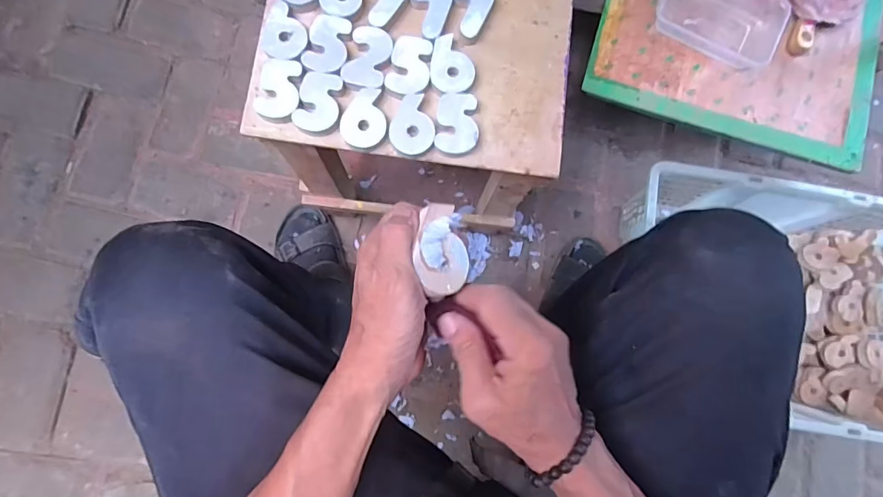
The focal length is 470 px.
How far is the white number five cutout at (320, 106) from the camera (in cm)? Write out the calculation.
Endpoints: (316, 72), (316, 133)
Physical size ≈ 6.1 cm
Apparent size = 133 - 72 = 61 px
Depth = focal length * physical size / apparent size = 470 * 6.1 / 61 = 47.0 cm
